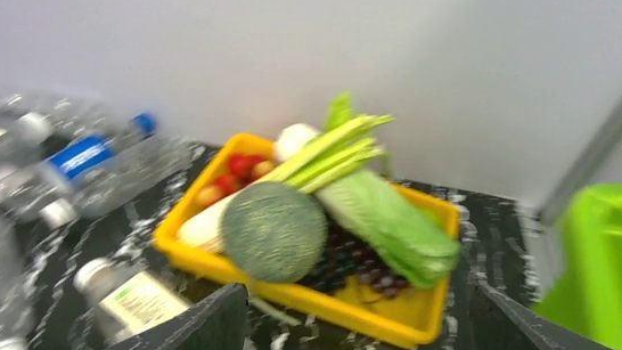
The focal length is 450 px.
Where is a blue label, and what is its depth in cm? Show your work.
Location: (84, 154)
Edge pixels: (58, 170), (105, 143)
Apparent span = sqrt((105 - 58)^2 + (170 - 143)^2) = 54 px
True span ≈ 7.2 cm
Depth = focal length * true span / apparent span = 450 * 7.2 / 54 = 60.0 cm
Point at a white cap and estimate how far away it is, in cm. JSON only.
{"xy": [92, 267], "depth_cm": 51.7}
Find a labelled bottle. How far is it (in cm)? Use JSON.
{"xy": [14, 316], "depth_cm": 51.3}
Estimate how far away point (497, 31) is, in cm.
58.9
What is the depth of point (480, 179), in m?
0.795
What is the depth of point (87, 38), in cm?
62.2
